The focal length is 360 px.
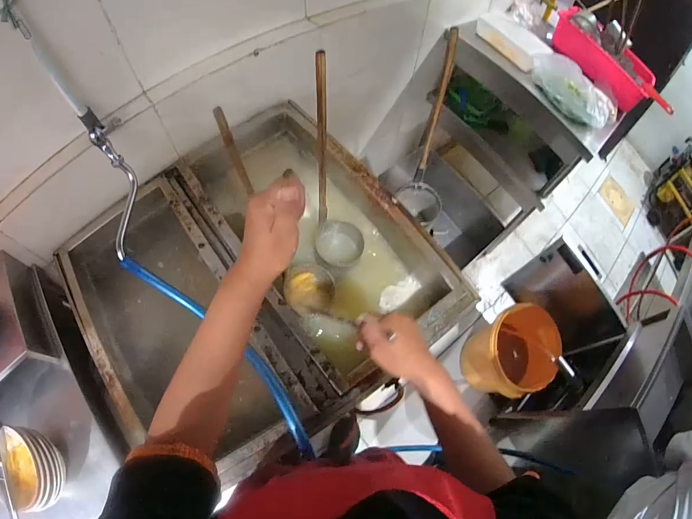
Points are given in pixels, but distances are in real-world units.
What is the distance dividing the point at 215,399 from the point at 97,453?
1.254 ft

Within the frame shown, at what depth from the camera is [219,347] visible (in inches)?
12.77

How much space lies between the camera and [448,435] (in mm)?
372

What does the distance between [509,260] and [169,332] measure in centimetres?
150.0

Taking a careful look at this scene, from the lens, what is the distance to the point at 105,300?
62.3 cm

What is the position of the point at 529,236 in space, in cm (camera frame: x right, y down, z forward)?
(96.9, -13.4, 171.3)

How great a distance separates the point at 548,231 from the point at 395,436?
1330mm

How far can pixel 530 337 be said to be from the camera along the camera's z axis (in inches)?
50.05

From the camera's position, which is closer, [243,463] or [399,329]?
[399,329]

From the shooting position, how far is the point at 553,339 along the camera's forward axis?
117.4cm

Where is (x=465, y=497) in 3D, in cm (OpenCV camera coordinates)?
(10.5, 18.2, 23.0)

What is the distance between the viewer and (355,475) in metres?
0.242

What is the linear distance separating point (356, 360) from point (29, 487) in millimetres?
640

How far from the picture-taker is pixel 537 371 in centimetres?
112.6

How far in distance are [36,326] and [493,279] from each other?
1671 mm

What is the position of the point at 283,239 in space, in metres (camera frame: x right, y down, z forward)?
(-0.056, -0.018, 0.322)

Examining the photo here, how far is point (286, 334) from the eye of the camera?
0.581 meters

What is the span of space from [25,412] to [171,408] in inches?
18.89

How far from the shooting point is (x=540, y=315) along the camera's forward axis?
51.38 inches
